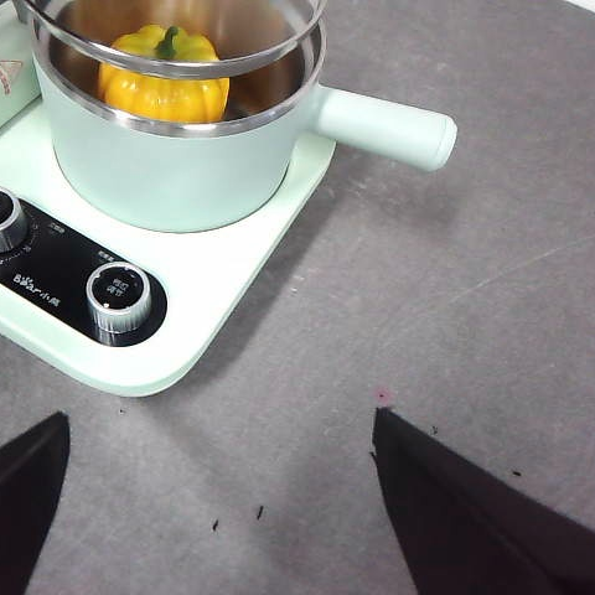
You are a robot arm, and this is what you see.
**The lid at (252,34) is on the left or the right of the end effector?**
Right.

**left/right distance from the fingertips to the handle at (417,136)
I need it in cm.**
Right 10.8 cm.

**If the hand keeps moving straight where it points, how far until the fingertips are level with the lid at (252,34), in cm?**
26.9 cm.

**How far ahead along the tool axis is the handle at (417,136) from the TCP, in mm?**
214 mm.

